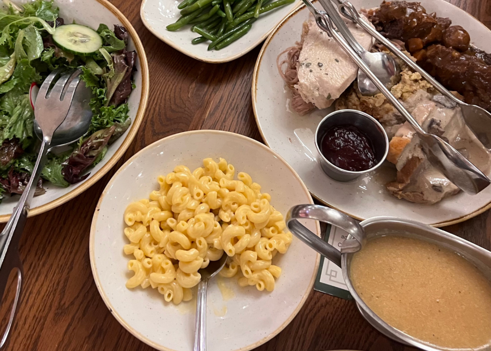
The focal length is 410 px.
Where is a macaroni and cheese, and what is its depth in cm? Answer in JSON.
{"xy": [204, 230], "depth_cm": 35.5}
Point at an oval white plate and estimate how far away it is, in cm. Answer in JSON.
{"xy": [248, 301], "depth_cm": 36.1}
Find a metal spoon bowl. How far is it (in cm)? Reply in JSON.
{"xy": [72, 119], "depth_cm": 40.2}
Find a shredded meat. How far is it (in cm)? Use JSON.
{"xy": [293, 73], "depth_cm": 45.3}
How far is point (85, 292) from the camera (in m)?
0.379
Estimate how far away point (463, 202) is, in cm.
40.6
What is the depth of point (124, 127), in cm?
39.8
